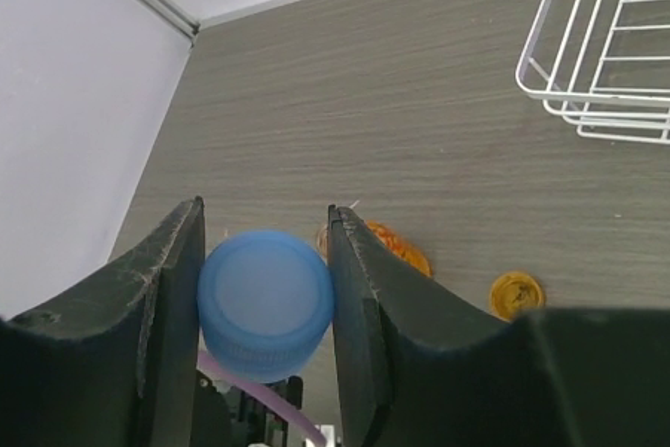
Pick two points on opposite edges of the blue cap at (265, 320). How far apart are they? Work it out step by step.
Actual span ≈ 3.2 cm
Endpoints: (265, 230), (265, 382)
Apparent span = 382 − 230 = 152 px
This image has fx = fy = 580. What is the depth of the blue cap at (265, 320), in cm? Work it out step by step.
Distance from the camera = focal length × actual span ÷ apparent span = 580 × 3.2 ÷ 152 = 12.2 cm
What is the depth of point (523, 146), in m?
0.525
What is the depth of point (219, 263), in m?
0.127
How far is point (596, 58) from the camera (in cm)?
51.5
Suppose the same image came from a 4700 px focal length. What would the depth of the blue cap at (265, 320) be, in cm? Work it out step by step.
Distance from the camera = focal length × actual span ÷ apparent span = 4700 × 3.2 ÷ 152 = 98.9 cm
